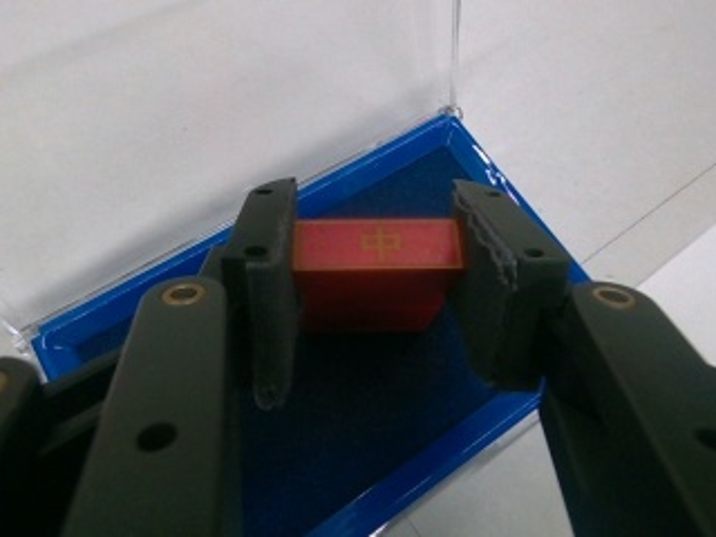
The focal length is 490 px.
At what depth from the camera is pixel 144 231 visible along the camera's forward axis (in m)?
0.143

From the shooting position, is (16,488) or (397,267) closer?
(16,488)

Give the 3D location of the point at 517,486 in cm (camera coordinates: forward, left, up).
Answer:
(12.8, -4.2, -5.7)

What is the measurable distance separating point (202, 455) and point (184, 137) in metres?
0.130

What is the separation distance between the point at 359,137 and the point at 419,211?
41mm

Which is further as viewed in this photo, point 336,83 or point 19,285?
point 336,83

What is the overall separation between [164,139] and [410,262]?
100 millimetres

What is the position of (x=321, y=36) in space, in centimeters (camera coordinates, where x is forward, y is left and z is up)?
(17.7, 1.4, 8.5)

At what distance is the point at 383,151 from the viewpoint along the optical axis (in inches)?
5.47

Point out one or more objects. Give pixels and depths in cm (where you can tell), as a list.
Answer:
- small red rectangular block [374,274]: 10.1 cm
- shallow blue-lined tray [392,392]: 12.0 cm
- clear hinged lid [144,144]

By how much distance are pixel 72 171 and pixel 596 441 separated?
156 mm

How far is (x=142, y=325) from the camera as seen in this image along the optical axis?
6.8cm

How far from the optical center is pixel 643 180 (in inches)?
6.61

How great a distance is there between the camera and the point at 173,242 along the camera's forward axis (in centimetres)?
14.3

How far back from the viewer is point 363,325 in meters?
0.125

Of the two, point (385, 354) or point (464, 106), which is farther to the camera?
point (464, 106)

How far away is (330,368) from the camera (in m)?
0.121

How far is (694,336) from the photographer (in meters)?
0.148
